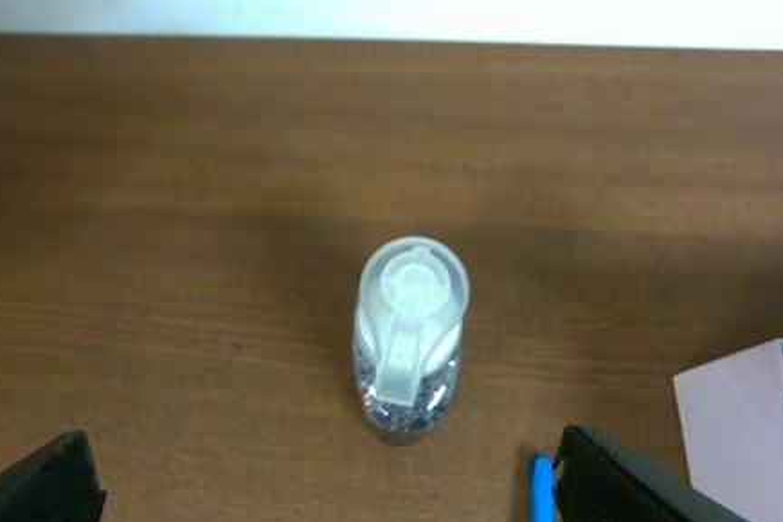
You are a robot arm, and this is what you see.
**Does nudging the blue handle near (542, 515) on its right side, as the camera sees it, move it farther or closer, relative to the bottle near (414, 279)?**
Closer

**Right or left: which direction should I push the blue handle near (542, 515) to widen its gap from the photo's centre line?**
Right

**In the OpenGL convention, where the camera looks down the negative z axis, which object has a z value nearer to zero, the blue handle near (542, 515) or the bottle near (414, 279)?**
The bottle

